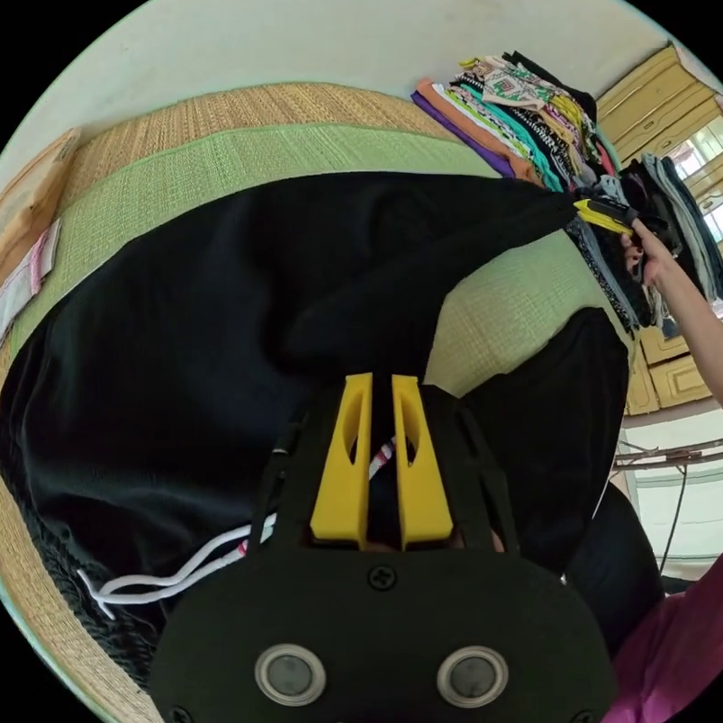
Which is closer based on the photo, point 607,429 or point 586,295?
point 607,429

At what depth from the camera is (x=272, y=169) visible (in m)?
0.305

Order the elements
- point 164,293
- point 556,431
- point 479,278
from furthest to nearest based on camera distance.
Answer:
1. point 479,278
2. point 556,431
3. point 164,293

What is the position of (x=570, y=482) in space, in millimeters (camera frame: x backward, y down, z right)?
(-249, 162, 289)

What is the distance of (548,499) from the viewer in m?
0.231

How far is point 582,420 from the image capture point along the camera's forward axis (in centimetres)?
29.4

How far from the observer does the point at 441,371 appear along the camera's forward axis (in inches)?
10.95

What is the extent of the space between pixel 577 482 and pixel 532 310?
298 millimetres

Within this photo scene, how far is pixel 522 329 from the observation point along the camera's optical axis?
1.166 feet

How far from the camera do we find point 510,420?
263mm

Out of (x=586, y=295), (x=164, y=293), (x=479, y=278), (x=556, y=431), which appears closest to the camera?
(x=164, y=293)

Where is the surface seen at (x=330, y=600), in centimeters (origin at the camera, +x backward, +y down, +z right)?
(-3.9, 5.0, -0.8)

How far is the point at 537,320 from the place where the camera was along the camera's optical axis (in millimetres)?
379

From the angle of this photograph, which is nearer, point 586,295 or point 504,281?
point 504,281

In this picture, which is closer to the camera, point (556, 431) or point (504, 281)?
point (556, 431)

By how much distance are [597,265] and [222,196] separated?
99.6 cm

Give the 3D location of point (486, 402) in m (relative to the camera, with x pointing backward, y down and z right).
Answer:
(-0.269, 0.046, 0.145)

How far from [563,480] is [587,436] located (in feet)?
0.347

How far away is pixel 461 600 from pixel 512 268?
50.6 cm

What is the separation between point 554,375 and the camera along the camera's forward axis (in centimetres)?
31.1

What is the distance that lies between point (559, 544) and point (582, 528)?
0.216 feet

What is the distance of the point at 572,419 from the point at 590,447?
71 mm

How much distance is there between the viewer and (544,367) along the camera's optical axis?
1.027 feet
